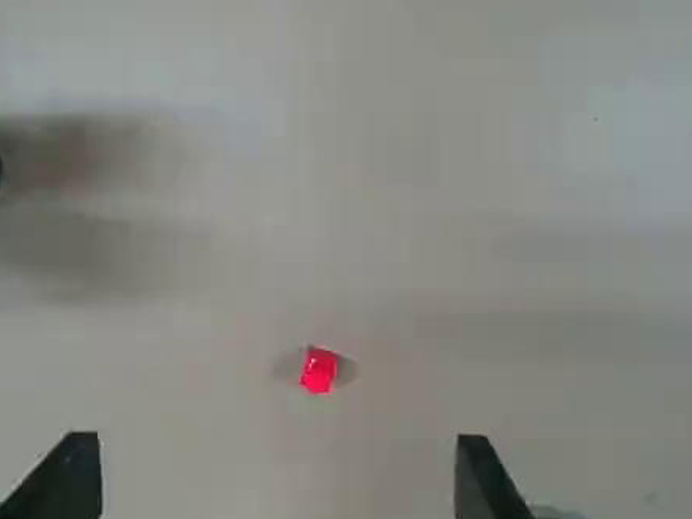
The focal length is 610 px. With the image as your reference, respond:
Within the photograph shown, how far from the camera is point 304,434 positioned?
666 mm

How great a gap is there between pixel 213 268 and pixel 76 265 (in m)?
0.147

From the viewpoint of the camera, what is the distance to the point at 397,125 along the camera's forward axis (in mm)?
610

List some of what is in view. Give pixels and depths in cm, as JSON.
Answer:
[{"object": "loose red block", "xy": [316, 371], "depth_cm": 63.2}]

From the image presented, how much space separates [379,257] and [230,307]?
166mm

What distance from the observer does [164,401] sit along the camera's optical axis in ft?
2.164

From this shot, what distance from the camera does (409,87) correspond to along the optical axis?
60.3cm

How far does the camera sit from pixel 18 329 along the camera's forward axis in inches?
25.39

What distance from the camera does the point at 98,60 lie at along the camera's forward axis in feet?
1.956

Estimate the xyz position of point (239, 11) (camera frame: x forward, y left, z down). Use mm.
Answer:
(591, 105, -245)

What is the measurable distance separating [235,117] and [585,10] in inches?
14.05

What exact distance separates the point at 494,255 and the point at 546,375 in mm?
140

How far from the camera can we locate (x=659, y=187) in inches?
24.54

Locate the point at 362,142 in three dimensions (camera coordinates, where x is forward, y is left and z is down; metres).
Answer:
(0.613, -0.016, -0.118)

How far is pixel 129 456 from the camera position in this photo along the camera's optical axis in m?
0.670
